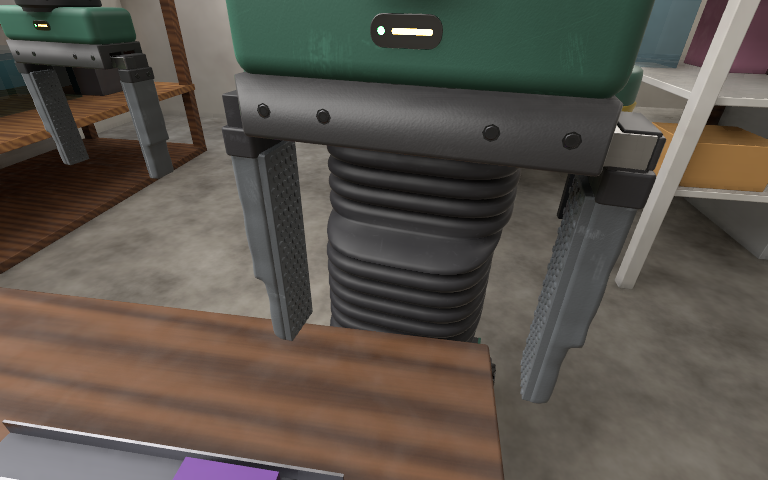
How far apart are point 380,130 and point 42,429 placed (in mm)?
440

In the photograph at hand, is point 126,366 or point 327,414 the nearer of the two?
point 327,414

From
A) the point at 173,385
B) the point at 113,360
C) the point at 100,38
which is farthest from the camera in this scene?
the point at 113,360

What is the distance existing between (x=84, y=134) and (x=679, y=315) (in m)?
4.273

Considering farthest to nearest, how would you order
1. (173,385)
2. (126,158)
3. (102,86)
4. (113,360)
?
1. (126,158)
2. (102,86)
3. (113,360)
4. (173,385)

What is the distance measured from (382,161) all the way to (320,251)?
142.7 centimetres

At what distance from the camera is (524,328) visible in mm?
1535

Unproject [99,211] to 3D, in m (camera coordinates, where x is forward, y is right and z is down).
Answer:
(2.255, -1.645, -0.165)

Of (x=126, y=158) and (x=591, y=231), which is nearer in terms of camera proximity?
(x=591, y=231)

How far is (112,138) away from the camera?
3332 millimetres

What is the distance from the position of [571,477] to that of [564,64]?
1263 mm

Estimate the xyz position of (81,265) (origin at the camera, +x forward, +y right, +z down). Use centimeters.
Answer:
(183.3, -142.2, 12.0)

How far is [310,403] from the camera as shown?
41.0cm

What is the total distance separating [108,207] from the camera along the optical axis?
2.315 meters

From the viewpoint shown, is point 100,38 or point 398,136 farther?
point 100,38

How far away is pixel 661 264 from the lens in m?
1.942

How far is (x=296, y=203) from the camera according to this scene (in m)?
0.176

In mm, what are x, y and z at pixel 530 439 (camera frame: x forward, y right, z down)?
(1141, 429, 584)

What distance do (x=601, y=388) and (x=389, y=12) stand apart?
150.7 centimetres

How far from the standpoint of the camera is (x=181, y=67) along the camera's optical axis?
2880 millimetres

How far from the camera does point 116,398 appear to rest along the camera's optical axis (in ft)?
1.347

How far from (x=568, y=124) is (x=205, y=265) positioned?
1.975 meters

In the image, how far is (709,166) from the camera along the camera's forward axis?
1.504 m
